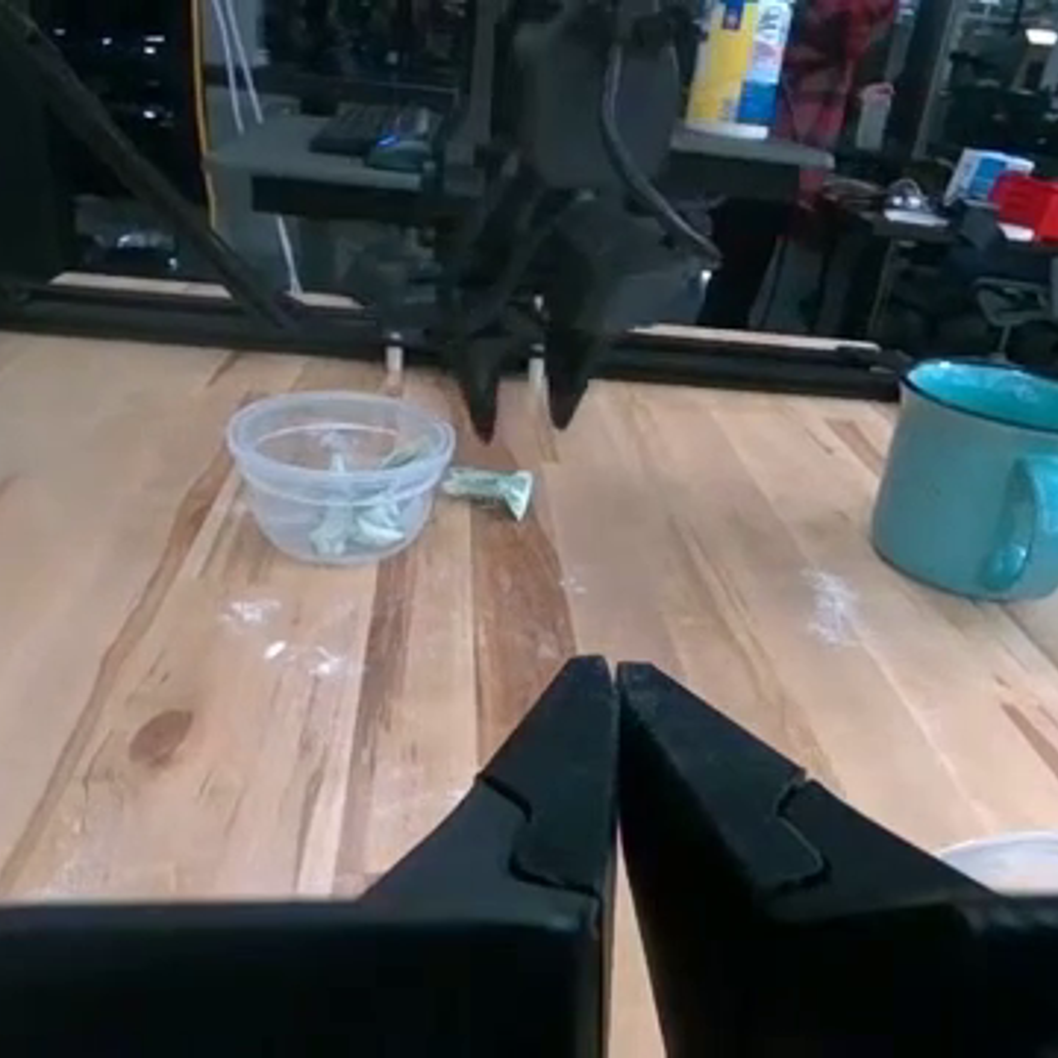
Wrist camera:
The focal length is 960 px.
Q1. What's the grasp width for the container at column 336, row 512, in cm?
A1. 8.8

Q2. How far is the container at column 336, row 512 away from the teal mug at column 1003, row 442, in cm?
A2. 30.9

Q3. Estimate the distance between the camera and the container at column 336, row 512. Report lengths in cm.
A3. 43.0

